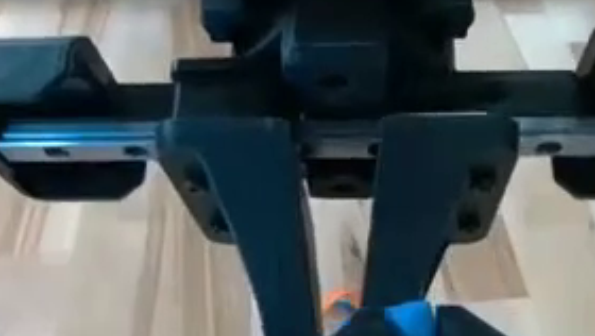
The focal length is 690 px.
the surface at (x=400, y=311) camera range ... 104 mm
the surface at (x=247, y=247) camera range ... 145 mm
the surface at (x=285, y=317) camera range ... 141 mm
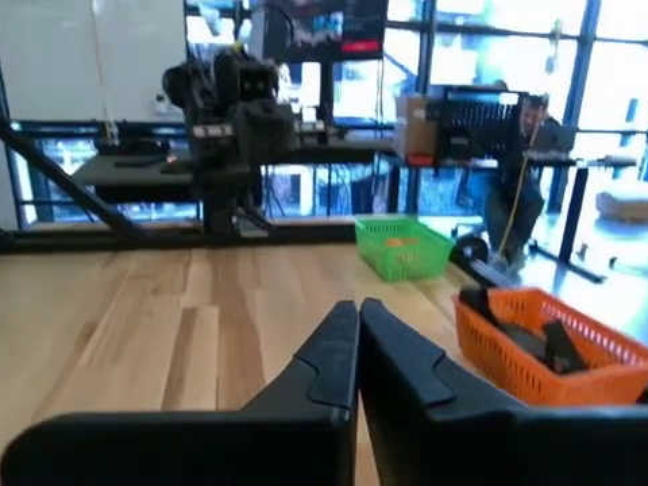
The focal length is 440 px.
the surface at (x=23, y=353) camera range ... 423 mm
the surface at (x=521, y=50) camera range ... 3606 mm
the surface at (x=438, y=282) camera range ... 633 mm
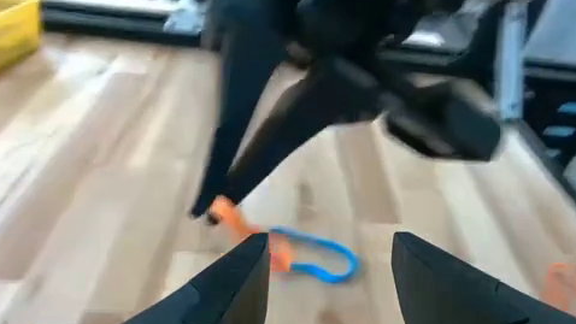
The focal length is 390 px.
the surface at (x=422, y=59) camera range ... 566 mm
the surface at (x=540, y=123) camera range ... 599 mm
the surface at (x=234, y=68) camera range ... 141 mm
